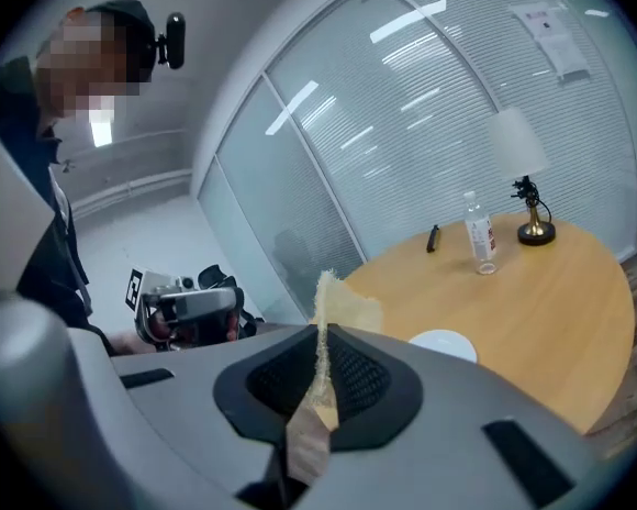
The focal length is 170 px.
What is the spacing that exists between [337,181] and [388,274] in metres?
0.69

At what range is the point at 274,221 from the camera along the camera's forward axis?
155.7 centimetres

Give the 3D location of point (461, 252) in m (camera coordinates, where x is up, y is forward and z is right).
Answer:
(0.004, 0.488, 0.521)

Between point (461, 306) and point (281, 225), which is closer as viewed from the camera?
point (461, 306)

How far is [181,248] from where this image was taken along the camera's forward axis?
2166 millimetres

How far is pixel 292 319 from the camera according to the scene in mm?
2223

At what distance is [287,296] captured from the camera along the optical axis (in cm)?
201.2

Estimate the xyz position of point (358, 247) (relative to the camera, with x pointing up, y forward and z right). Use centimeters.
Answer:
(5.1, 118.1, 29.1)

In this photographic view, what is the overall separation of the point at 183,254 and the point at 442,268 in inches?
118.18

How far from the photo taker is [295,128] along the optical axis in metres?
1.01

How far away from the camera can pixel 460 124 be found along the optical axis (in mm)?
511

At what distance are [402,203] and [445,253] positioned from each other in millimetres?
439

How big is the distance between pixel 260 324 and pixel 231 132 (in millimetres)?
2769

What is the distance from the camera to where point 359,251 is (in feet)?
3.90

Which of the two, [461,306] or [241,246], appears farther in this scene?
[241,246]

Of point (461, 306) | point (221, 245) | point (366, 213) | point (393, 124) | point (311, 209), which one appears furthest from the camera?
point (221, 245)

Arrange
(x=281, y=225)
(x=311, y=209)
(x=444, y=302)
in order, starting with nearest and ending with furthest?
(x=444, y=302)
(x=311, y=209)
(x=281, y=225)

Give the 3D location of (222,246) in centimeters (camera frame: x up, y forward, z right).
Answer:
(11.9, 246.1, -153.6)

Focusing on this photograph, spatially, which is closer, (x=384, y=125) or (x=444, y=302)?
(x=444, y=302)

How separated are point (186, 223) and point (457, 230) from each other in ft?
10.76

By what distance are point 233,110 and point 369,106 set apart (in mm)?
1319

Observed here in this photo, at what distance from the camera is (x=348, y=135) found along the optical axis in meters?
0.85

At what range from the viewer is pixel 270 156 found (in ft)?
4.08
